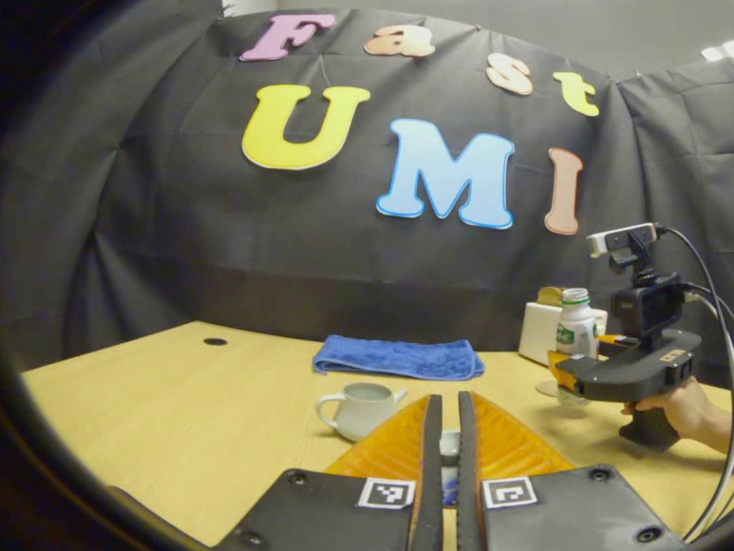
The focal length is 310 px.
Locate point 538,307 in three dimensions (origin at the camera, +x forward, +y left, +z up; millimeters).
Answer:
(681, -433, -98)

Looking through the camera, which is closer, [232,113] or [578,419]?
[578,419]

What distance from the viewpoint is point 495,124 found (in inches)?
30.24

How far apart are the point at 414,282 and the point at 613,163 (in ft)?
2.900

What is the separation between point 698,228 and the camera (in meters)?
0.473

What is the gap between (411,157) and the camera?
763mm

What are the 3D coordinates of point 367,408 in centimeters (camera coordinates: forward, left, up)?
(32.3, 0.8, -17.4)

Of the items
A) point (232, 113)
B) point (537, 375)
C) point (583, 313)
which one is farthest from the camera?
point (232, 113)

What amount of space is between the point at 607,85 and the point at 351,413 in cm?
161.3

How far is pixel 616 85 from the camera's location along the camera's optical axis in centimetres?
75.1

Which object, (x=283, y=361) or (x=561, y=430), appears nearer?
(x=561, y=430)

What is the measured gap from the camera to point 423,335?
781 millimetres

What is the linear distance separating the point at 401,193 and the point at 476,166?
0.783 feet

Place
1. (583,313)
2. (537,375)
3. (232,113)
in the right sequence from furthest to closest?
(232,113)
(537,375)
(583,313)

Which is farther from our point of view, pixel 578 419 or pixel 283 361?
pixel 283 361

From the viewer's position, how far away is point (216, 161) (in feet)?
2.481

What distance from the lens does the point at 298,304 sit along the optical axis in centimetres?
78.2

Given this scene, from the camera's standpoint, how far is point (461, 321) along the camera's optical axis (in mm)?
776

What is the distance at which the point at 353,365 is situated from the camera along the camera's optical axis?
0.581 metres

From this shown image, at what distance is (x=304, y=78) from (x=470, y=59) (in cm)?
58.3

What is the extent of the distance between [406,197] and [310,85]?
1.738ft

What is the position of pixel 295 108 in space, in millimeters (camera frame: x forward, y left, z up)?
(760, 245, 542)

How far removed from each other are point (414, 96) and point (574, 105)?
64.0cm
